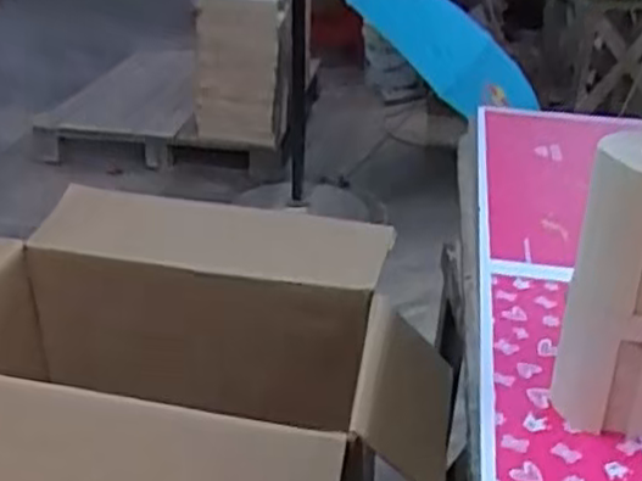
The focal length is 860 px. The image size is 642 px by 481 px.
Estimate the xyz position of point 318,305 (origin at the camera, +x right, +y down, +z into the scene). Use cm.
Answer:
(-0.3, 7.7, 102.3)

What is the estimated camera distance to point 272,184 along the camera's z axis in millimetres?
2676

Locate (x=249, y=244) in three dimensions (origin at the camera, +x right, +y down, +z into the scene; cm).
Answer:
(-8.8, 0.5, 105.8)

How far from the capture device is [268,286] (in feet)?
3.389

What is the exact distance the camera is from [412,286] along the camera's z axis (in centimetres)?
229.2

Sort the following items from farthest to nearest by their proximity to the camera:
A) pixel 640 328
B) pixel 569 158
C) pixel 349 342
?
pixel 569 158 → pixel 349 342 → pixel 640 328

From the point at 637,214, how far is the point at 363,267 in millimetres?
478

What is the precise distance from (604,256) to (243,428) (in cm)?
37.2

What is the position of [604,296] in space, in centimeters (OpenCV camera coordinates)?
(19.4, 3.8, 57.9)

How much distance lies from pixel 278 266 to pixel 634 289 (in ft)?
1.757

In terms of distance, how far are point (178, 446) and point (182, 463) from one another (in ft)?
0.052

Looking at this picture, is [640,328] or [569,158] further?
[569,158]

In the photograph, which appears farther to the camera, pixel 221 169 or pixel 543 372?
pixel 221 169

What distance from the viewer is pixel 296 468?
2.505 ft

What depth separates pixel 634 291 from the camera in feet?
1.816

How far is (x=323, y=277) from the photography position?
1010mm

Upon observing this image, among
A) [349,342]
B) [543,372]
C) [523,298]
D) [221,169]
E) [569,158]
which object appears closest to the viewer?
[543,372]

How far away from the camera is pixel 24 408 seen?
2.750 ft

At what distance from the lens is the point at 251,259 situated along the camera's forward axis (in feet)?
3.429

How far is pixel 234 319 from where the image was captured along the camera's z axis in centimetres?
104.8

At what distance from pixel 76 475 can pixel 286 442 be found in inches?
8.09

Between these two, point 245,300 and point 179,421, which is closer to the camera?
point 179,421
